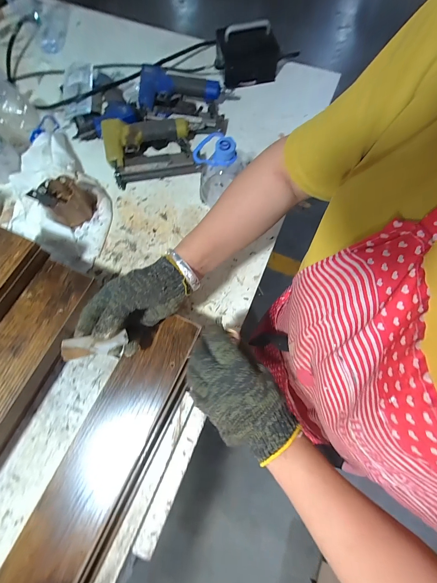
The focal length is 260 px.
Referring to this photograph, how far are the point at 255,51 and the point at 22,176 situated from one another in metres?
0.602

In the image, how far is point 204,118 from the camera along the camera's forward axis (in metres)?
0.559

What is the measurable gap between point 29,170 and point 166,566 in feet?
4.887

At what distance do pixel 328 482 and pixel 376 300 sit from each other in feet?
0.593

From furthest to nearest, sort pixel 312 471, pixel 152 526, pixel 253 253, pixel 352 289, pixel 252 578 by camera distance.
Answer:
pixel 252 578 > pixel 253 253 > pixel 152 526 > pixel 312 471 > pixel 352 289

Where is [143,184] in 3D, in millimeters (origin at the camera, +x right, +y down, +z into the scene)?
(-158, -225, 544)

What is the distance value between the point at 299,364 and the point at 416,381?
0.464 feet

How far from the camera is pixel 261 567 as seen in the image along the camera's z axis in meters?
1.080

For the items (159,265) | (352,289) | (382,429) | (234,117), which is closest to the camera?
(382,429)

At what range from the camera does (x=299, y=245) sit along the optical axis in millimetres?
1220

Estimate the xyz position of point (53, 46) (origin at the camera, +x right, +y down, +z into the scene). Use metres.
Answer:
(-0.465, -0.689, 0.727)

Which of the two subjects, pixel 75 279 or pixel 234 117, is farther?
pixel 234 117

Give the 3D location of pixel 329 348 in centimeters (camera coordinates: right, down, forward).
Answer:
(10.0, 5.2, 23.4)

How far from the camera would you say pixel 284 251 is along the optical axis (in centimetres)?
127.1

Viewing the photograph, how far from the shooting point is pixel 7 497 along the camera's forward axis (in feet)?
1.161

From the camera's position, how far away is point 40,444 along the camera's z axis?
0.374 meters

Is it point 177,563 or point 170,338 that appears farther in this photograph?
point 177,563

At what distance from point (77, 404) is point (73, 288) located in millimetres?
177

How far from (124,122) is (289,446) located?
0.647 meters

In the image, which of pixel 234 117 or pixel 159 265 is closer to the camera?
pixel 159 265

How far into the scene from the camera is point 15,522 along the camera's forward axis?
343 mm

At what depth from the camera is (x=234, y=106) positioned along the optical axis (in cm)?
60.6

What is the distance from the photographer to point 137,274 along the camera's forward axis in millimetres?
309
